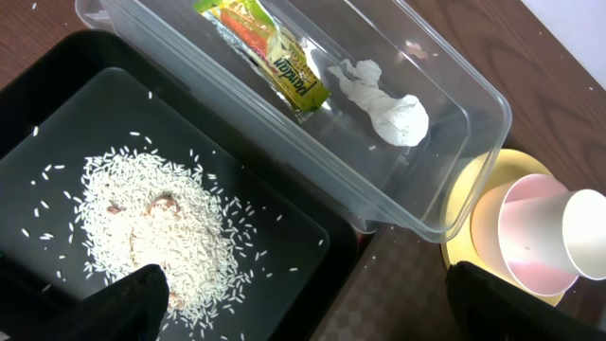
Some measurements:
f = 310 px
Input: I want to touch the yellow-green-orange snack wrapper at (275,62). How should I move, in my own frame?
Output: 1.1 in to the left, 1.5 in up and 8.8 in forward.
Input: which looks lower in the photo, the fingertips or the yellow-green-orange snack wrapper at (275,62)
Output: The fingertips.
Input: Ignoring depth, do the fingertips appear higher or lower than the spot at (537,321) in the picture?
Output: Higher.
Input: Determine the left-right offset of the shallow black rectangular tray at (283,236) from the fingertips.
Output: 0.8 in to the left.
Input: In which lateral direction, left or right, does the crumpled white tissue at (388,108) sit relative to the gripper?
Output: Right.
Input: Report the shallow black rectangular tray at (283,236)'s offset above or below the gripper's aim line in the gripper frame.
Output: 4.1 in down.
